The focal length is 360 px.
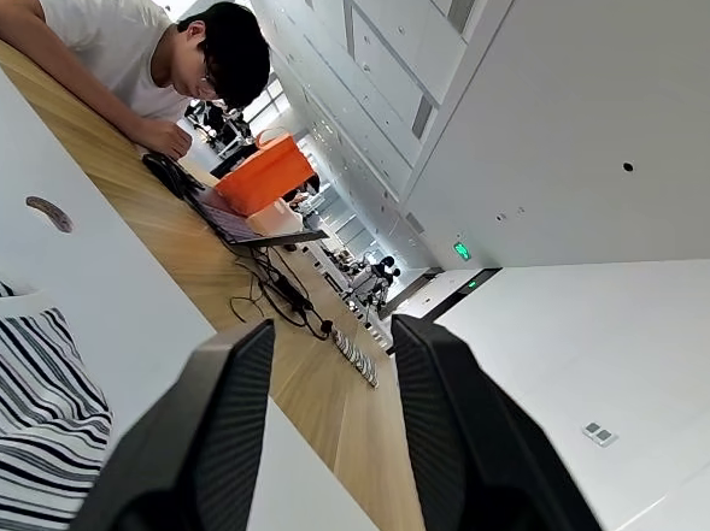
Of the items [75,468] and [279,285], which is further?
[279,285]

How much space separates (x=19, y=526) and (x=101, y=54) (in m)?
0.914

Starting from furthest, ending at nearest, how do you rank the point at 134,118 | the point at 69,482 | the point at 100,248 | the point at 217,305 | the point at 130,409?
1. the point at 134,118
2. the point at 217,305
3. the point at 100,248
4. the point at 130,409
5. the point at 69,482

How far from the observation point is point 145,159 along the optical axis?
2.443 ft

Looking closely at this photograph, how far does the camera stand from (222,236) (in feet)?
2.685

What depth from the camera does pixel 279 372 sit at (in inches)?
21.89

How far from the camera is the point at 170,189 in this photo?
2.541 ft

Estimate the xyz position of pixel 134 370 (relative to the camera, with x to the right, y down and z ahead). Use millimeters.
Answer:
(-186, 88, 302)

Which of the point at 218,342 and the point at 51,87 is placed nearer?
the point at 218,342

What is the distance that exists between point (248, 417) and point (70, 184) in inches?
18.66

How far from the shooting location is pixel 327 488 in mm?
421

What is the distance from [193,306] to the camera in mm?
449

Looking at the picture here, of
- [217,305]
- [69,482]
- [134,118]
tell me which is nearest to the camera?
[69,482]

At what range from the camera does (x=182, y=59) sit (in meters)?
0.838

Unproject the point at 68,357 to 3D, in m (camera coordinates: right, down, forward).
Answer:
(-0.196, 0.063, 0.244)

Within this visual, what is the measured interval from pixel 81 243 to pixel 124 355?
13.7cm

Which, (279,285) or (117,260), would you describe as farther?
(279,285)

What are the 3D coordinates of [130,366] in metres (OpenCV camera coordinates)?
(-0.189, 0.085, 0.302)

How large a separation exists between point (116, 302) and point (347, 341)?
2.581ft

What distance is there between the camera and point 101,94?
0.705m

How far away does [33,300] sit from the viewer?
25.2cm

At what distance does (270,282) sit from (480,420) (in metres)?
0.836
